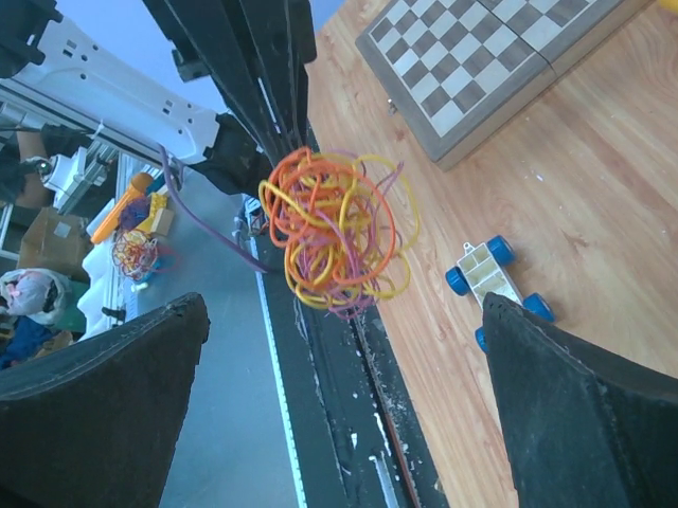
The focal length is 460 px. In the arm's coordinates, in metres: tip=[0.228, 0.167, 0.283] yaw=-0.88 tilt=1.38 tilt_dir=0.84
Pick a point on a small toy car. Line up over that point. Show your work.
Small toy car: pixel (479, 275)
Going straight down, the gripper lands at: (569, 399)
Error right in the image ≈ -0.051 m
Error up in the image ≈ 0.108 m
Image right, in the arm's axes = (cos(yaw), sin(yaw)) = (cos(-0.88), sin(-0.88)) = (0.637, -0.771)
Image up, in the arm's axes = (-sin(yaw), cos(yaw)) = (0.771, 0.637)
Move = error right × image right + error up × image up = -0.051 × (0.637, -0.771) + 0.108 × (0.771, 0.637) = (0.051, 0.108) m
Goal = tip + move = (0.228, 0.167) + (0.051, 0.108) = (0.279, 0.275) m
Length of the move = √(0.051² + 0.108²) = 0.119 m
Lined up already (within 0.02 m)? 0.119 ≥ 0.02, so no
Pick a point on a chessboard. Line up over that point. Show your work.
Chessboard: pixel (466, 57)
Going straight down, the gripper lands at: (569, 399)
Error right in the image ≈ -0.032 m
Error up in the image ≈ 0.362 m
Image right, in the arm's axes = (cos(yaw), sin(yaw)) = (cos(-0.88), sin(-0.88)) = (0.637, -0.771)
Image up, in the arm's axes = (-sin(yaw), cos(yaw)) = (0.771, 0.637)
Move = error right × image right + error up × image up = -0.032 × (0.637, -0.771) + 0.362 × (0.771, 0.637) = (0.259, 0.255) m
Goal = tip + move = (0.228, 0.167) + (0.259, 0.255) = (0.487, 0.422) m
Length of the move = √(0.259² + 0.255²) = 0.363 m
Lined up already (within 0.02 m)? 0.363 ≥ 0.02, so no
